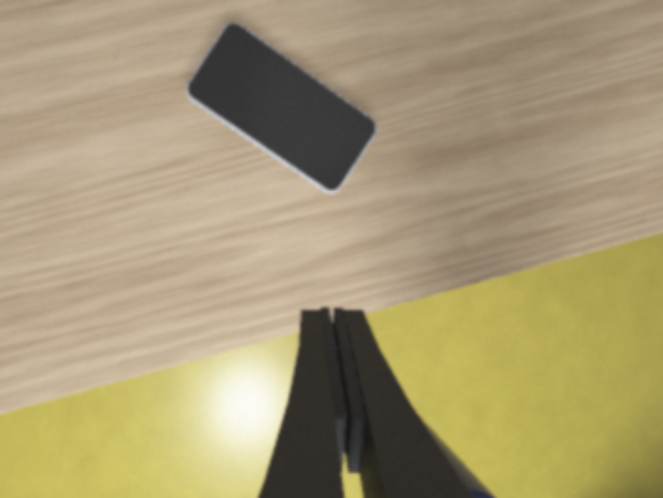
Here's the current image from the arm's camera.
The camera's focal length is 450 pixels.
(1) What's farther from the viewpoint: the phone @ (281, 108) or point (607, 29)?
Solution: point (607, 29)
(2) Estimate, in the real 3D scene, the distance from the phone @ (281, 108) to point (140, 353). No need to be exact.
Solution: 23 cm
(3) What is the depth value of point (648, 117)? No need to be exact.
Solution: 45 cm
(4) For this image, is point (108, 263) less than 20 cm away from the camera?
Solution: no
